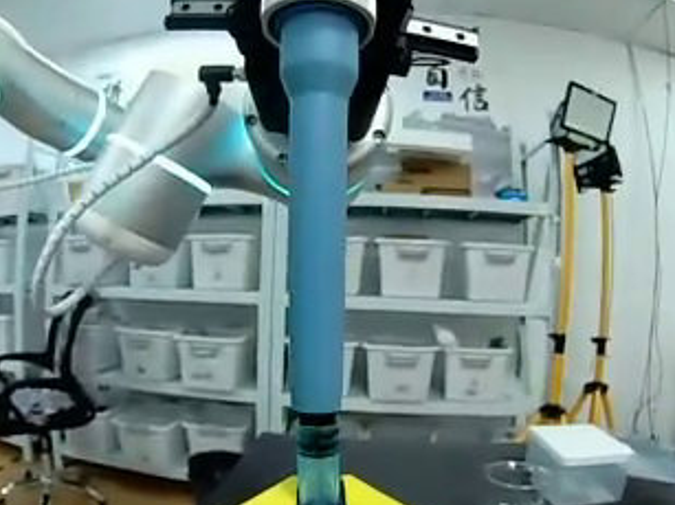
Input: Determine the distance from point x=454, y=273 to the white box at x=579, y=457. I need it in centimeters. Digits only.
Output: 155.1
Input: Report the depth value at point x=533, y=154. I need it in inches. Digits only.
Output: 90.6
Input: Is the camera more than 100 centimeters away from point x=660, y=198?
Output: yes
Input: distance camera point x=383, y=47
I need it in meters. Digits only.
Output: 0.177
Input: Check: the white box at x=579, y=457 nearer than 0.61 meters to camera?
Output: yes
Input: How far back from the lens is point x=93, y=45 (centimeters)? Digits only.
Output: 268.6
